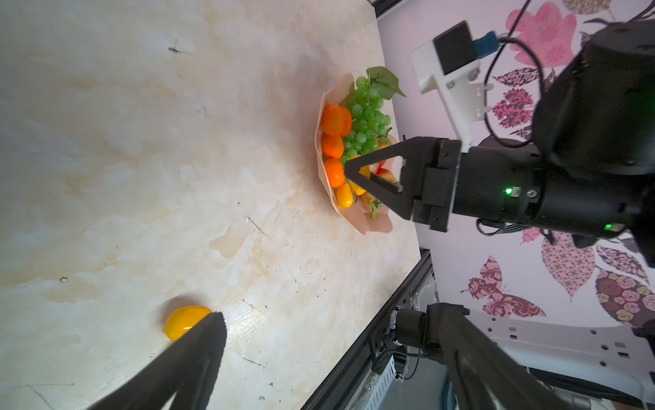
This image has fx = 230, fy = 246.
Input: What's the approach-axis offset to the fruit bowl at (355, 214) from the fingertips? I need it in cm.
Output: Roughly 27.8 cm.
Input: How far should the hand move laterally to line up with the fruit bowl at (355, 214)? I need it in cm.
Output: Roughly 4.6 cm right.
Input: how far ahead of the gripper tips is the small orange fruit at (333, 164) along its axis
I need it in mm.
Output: 273 mm from the fingertips.
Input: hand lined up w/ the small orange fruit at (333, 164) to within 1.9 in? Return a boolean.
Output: True
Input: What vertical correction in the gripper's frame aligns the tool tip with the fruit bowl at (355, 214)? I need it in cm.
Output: Shift 11.6 cm down.
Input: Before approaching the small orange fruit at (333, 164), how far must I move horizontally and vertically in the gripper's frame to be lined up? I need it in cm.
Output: Move 0.6 cm right and 2.9 cm down.
